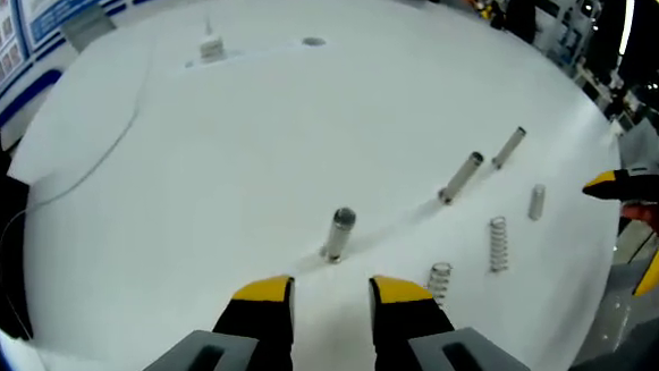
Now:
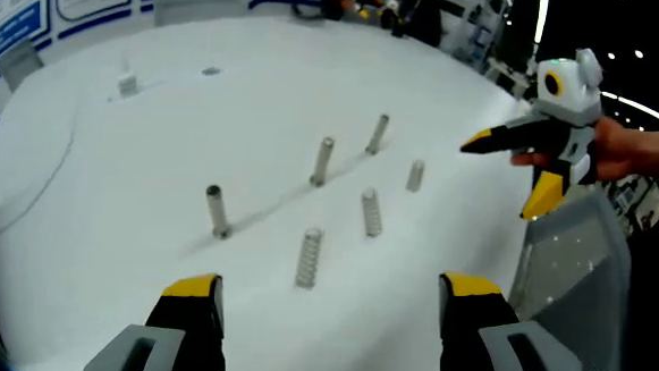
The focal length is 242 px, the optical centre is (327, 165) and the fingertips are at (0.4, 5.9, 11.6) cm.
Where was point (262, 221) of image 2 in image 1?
[383, 242]
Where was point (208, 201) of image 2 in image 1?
[332, 226]
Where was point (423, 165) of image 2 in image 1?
[544, 191]
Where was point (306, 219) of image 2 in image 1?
[433, 244]
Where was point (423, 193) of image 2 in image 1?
[543, 223]
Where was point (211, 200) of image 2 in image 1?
[337, 227]
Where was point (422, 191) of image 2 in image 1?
[542, 220]
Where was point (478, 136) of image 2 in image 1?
[601, 178]
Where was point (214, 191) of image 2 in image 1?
[347, 218]
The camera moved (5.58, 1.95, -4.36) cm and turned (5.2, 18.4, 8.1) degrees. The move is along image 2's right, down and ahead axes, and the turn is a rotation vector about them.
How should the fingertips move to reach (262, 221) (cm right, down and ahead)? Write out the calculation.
In image 1: (383, 242)
Lens distortion: too large to triangulate
Depth by eye ≈ 21.4 cm
Right of the camera ≈ -6.0 cm
Down from the camera ≈ 5.2 cm
From the fingertips = (right, down, depth) - fingertips = (-6.0, 5.2, 21.4) - (0.4, 5.9, 11.6) = (-6.4, -0.7, 9.8) cm
If I closed now, would that point be between the fingertips? no
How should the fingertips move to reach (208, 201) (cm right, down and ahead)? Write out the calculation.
In image 1: (332, 226)
Lens distortion: small
Corrected for the turn = (332, 226) rotated by (-5.2, -18.4, -8.1) degrees = (262, 257)
Disparity in y = 257 - 201 = 56 px
Pixels from centre = 257 - 165 = 92 px
Depth = (focal length × move down - pixels from centre × move ahead) / disparity = (242 × 1.95 - 92 × (-4.36)) / 56 = (471.9 - (-401.12)) / 56 = 873.02 / 56 = 15.6 cm
Right of the camera ≈ -8.5 cm
Down from the camera ≈ 2.6 cm
From the fingertips = (right, down, depth) - fingertips = (-8.5, 2.6, 15.6) - (0.4, 5.9, 11.6) = (-8.9, -3.3, 4.0) cm
If I closed now, would that point be between the fingertips? no
